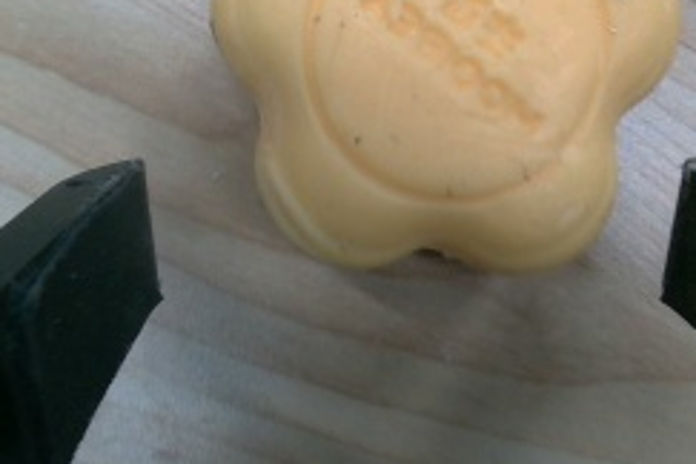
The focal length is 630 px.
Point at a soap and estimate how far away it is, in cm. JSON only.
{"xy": [448, 21], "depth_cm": 6.8}
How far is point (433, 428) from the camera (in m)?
0.12
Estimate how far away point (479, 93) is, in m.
0.08
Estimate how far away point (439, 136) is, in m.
0.08
